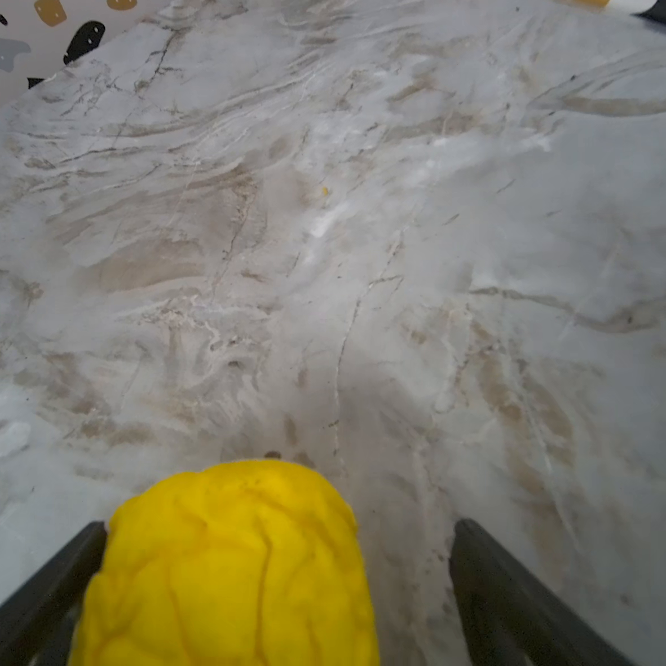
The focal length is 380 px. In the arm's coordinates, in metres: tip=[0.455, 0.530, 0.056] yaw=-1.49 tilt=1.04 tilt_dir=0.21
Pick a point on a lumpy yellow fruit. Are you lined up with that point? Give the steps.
Lumpy yellow fruit: at (231, 575)
Where the gripper would land if it went straight down: (276, 539)
Error right in the picture ≈ -0.002 m
Error up in the picture ≈ -0.008 m
Picture right, in the arm's axes = (cos(yaw), sin(yaw)) = (cos(-1.49), sin(-1.49)) = (0.081, -0.997)
Picture up, in the arm's axes = (-sin(yaw), cos(yaw)) = (0.997, 0.081)
Move = error right * picture right + error up * picture up = -0.002 * (0.081, -0.997) + (-0.008) * (0.997, 0.081) = (-0.008, 0.001) m
New position = tip + move = (0.455, 0.530) + (-0.008, 0.001) = (0.447, 0.531) m
Length of the move = sqrt((-0.008)^2 + 0.001^2) = 0.008 m
Lined up (within 0.02 m)? 0.008 < 0.02, so yes
